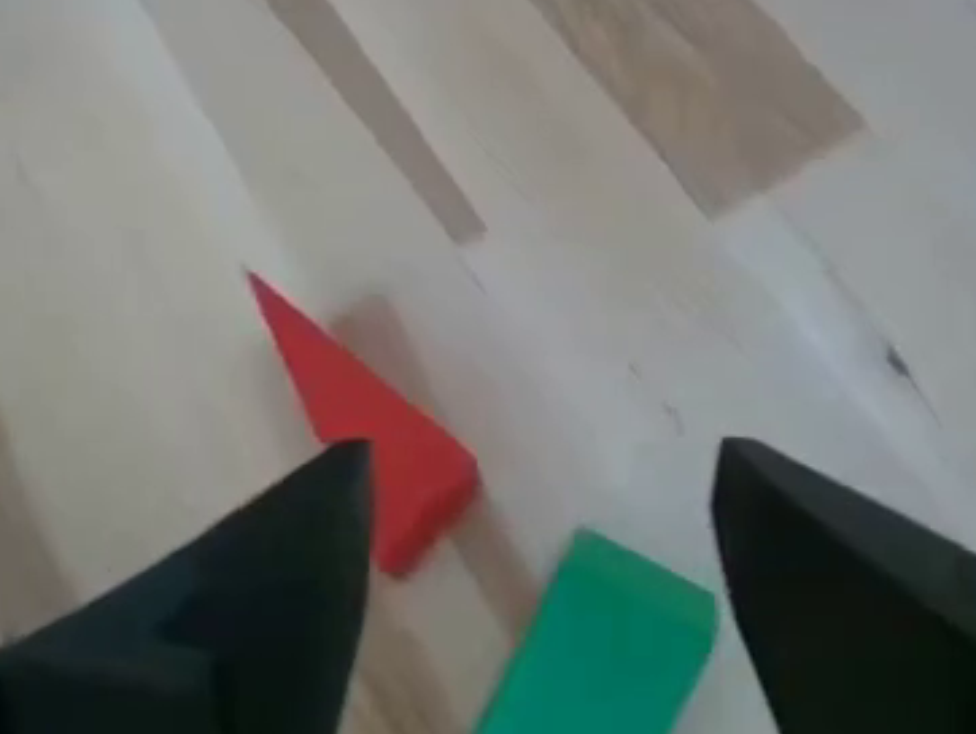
So that the arms' paths don't cross, which object should the right-hand arm in the image handle, the red block near (357,408) or the green block near (597,686)?
the green block
After a left-right flip of the picture, where would the red block near (357,408) sit relative to the green block near (597,686): right or left?
right
Reading the picture downward from its upper edge, which comes last, the green block near (597,686) or the red block near (357,408)?
the green block
